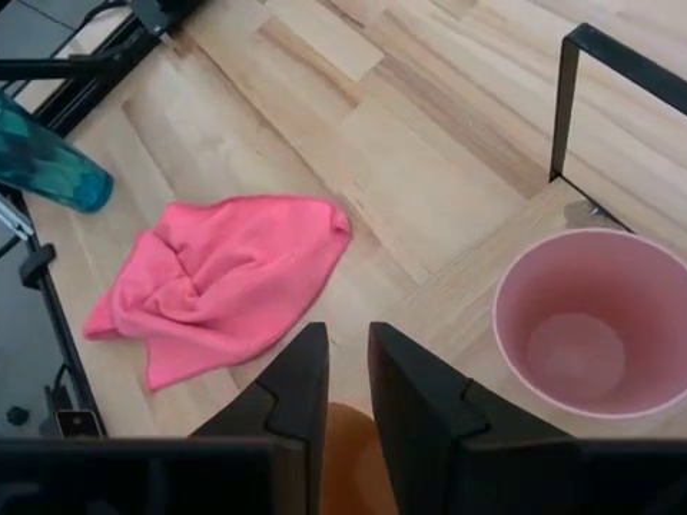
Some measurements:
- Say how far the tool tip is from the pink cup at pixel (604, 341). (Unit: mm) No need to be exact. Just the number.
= 243
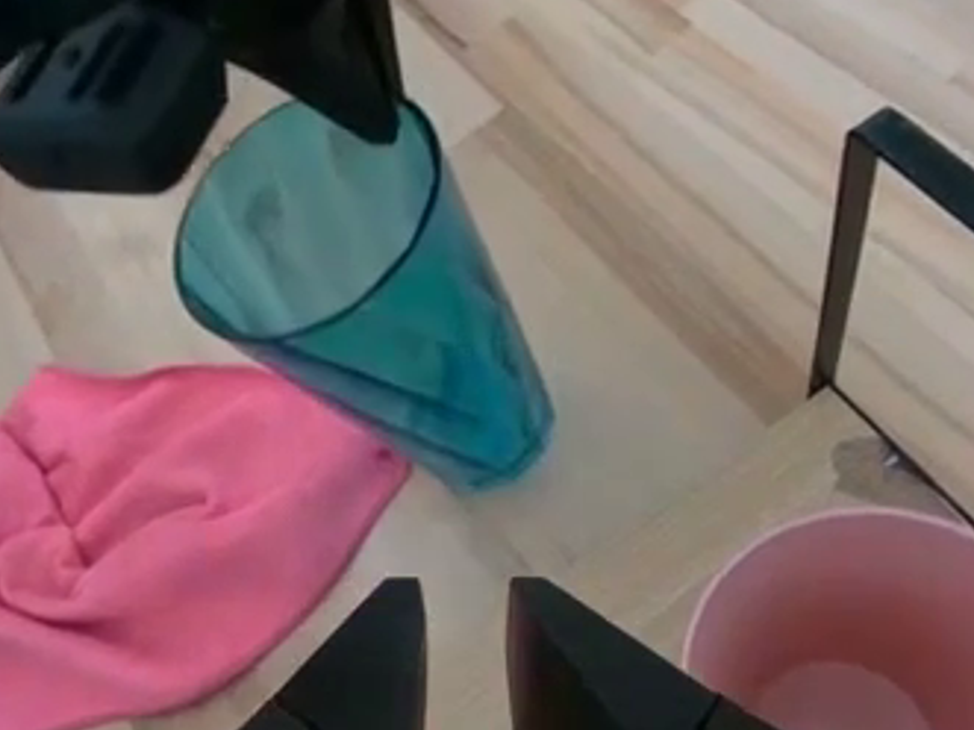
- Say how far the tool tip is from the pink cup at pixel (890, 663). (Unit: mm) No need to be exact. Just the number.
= 232
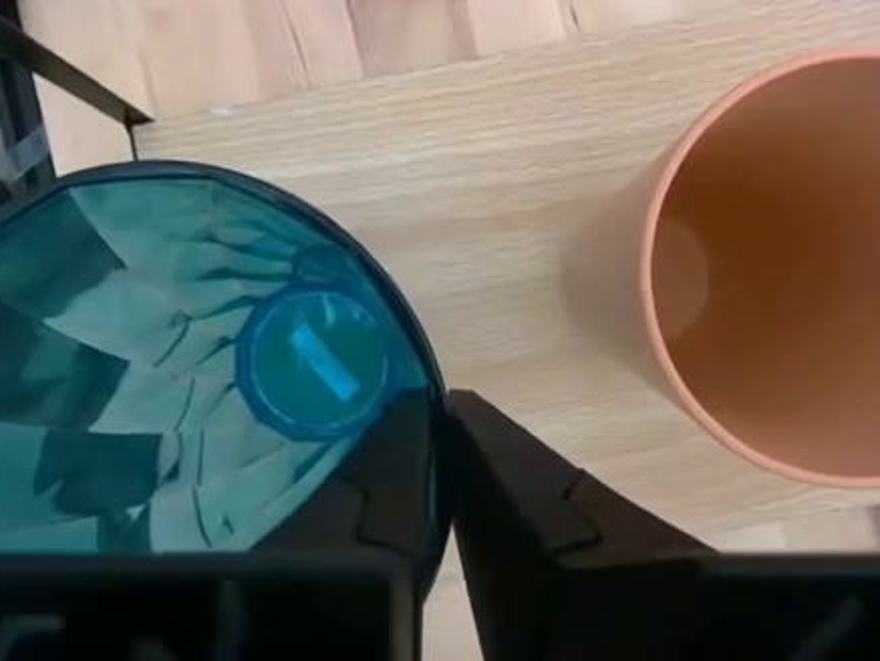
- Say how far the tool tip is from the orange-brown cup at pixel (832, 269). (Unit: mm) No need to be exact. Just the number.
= 141
